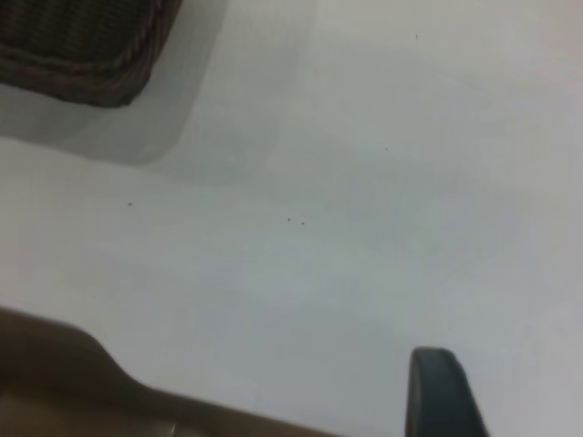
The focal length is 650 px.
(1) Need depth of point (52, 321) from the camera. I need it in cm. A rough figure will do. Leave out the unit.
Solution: 41
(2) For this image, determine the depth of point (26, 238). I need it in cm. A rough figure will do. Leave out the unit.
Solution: 42
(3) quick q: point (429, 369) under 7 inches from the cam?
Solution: yes
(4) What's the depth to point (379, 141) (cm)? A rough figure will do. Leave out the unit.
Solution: 46
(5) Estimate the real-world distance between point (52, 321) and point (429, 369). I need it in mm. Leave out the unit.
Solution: 344
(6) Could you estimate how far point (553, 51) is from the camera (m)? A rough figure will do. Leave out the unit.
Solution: 0.50
